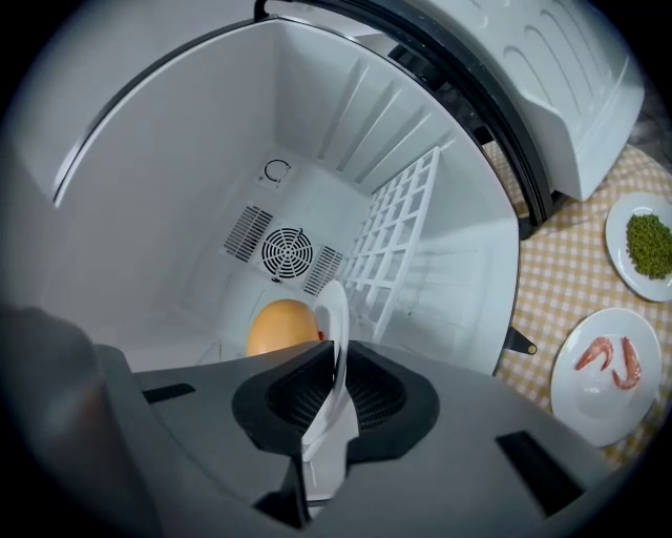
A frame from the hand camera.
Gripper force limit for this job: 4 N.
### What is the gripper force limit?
The gripper force limit is 4 N.

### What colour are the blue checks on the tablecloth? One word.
Yellow

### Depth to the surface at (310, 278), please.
Roughly 266 millimetres from the viewpoint.

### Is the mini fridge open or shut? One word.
Open

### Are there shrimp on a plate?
Yes, two shrimp are on a white plate.

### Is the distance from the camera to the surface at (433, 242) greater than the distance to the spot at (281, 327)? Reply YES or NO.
YES

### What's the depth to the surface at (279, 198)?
It's about 253 millimetres away.

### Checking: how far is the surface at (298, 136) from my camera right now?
Somewhere near 216 millimetres.

